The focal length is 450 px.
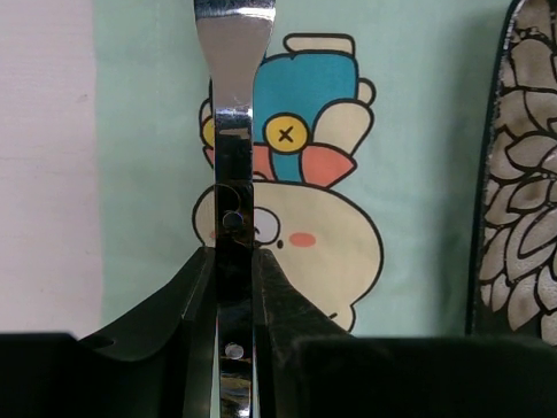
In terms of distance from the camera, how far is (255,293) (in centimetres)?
10.2

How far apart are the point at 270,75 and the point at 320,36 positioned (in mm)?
22

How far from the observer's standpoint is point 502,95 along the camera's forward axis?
0.13m

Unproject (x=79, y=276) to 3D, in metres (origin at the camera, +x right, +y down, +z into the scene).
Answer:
(-0.086, 0.029, 0.190)

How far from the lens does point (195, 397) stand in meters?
0.09

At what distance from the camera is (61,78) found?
17.8 centimetres

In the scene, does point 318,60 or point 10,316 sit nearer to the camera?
point 318,60

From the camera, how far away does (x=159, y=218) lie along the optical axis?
18.0 cm

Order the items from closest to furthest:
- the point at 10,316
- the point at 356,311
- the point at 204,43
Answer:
the point at 204,43
the point at 356,311
the point at 10,316

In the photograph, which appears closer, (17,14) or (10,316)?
(17,14)

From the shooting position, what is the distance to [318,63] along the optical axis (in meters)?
0.16

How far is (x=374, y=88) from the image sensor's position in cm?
16.0

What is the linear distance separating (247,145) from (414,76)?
6.9 centimetres

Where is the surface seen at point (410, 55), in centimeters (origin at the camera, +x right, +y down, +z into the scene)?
(4.5, -5.3, 15.6)

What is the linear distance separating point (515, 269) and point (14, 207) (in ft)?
0.65

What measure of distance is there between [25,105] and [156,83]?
0.06 metres

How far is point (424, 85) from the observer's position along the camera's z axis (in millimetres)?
157

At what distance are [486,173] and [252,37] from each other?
0.08m

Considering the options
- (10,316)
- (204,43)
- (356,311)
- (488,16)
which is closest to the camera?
(204,43)

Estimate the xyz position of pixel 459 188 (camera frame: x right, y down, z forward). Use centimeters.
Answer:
(6.3, -0.7, 16.1)

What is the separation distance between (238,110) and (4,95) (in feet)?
0.40

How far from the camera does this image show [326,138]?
16.5 centimetres

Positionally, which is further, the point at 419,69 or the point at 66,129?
the point at 66,129
